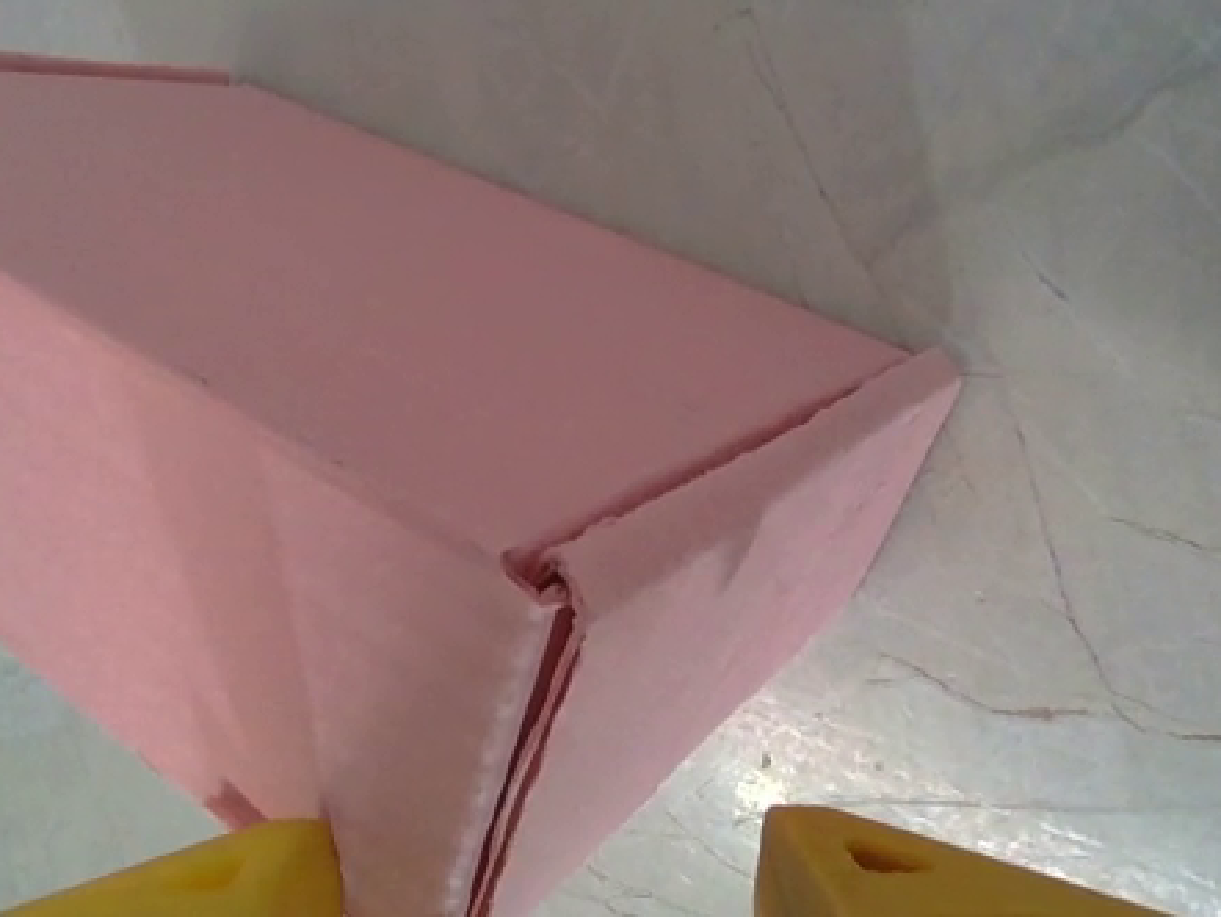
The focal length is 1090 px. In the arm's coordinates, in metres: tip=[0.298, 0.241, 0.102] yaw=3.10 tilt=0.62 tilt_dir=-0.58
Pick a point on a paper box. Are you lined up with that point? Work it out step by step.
Paper box: at (393, 493)
Going straight down, the gripper lands at: (543, 871)
Error right in the image ~ -0.005 m
Error up in the image ~ 0.035 m
Image right, in the arm's axes = (cos(yaw), sin(yaw)) = (cos(3.10), sin(3.10)) = (-0.999, 0.042)
Image up, in the arm's axes = (-sin(yaw), cos(yaw)) = (-0.042, -0.999)
Move = error right * image right + error up * image up = -0.005 * (-0.999, 0.042) + 0.035 * (-0.042, -0.999) = (0.004, -0.035) m
New position = tip + move = (0.298, 0.241) + (0.004, -0.035) = (0.302, 0.206) m
Length of the move = sqrt(0.004**2 + (-0.035)**2) = 0.035 m
Lined up (within 0.02 m)? 0.035 >= 0.02, so no
